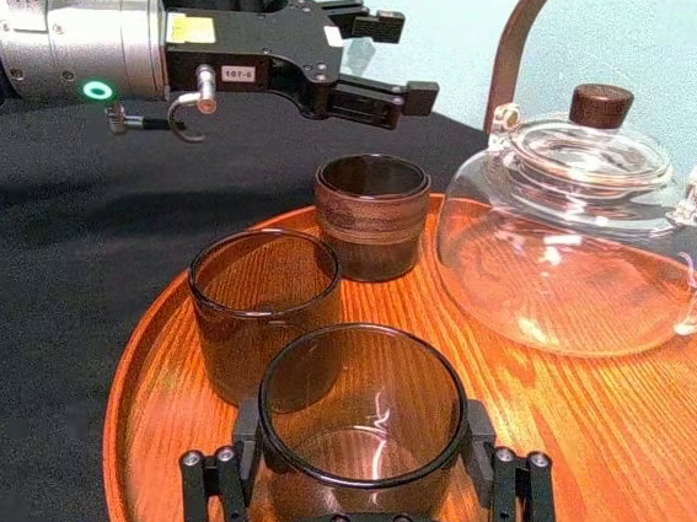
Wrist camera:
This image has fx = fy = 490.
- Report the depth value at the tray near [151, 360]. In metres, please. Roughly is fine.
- I'd estimate 0.24 metres.
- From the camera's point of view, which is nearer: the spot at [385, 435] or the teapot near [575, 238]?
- Pretty sure it's the spot at [385, 435].
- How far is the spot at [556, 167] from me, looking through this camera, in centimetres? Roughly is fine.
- Maybe 24 centimetres.
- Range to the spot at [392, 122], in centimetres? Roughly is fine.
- 28 centimetres.
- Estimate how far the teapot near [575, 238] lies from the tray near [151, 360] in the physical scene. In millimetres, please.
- Roughly 214 millimetres.
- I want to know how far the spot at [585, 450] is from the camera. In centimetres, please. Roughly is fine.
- Somewhere near 21 centimetres.
